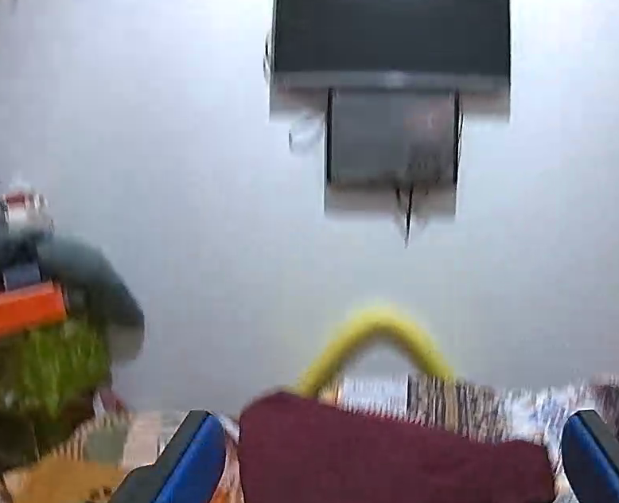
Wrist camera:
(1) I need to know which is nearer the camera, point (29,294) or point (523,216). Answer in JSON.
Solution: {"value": "point (29,294)"}
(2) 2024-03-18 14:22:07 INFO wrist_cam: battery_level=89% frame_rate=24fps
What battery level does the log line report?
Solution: The log line reports a battery level of 89%.
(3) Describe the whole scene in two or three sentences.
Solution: A pale wall has a TV mounted on it, with a dark box-like unit and some cables below. In front of the wall are a yellow arched object, a maroon item and a mix of patterned coverings, with a colourful pile of things on the left. Two blue and black gripper fingers show at the bottom edge.
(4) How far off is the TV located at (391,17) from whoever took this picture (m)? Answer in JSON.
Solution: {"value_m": 1.36}
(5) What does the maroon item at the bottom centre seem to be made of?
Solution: Fabric
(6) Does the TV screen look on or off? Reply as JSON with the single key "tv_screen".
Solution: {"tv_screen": "off"}
